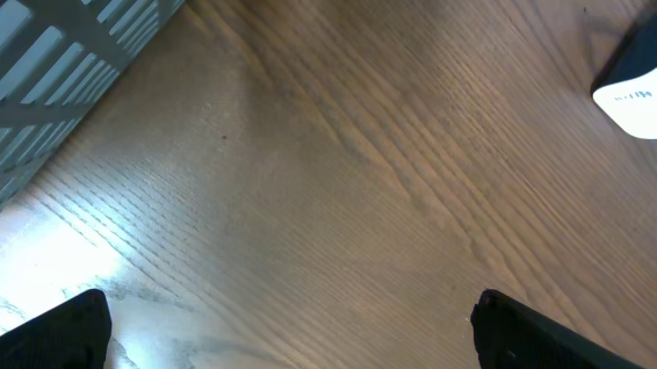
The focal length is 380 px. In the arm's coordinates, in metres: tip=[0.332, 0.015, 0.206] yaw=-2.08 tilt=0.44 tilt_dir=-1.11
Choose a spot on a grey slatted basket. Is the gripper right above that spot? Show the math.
Grey slatted basket: pixel (31, 35)
Spot straight below the gripper: (218, 195)
Error right in the image ≈ -0.067 m
Error up in the image ≈ 0.073 m
Image right, in the arm's axes = (cos(yaw), sin(yaw)) = (cos(-2.08), sin(-2.08)) = (-0.487, -0.873)
Image up, in the arm's axes = (-sin(yaw), cos(yaw)) = (0.873, -0.487)
Move = error right · image right + error up · image up = -0.067 · (-0.487, -0.873) + 0.073 · (0.873, -0.487) = (0.096, 0.023) m
Goal = tip + move = (0.332, 0.015) + (0.096, 0.023) = (0.428, 0.038) m
Distance to move = √(0.096² + 0.023²) = 0.099 m
Lined up (within 0.02 m)? 0.099 ≥ 0.02, so no
